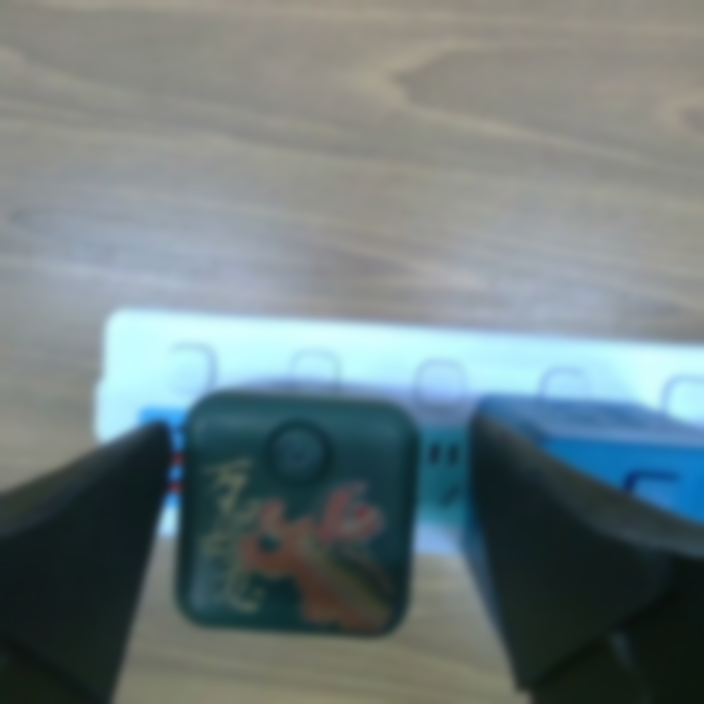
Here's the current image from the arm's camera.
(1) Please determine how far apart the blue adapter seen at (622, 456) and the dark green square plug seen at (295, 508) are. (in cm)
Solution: 7.8 cm
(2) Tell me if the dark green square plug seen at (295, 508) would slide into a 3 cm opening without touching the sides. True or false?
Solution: false
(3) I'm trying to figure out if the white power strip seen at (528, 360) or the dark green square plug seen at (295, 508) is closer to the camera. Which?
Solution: the dark green square plug
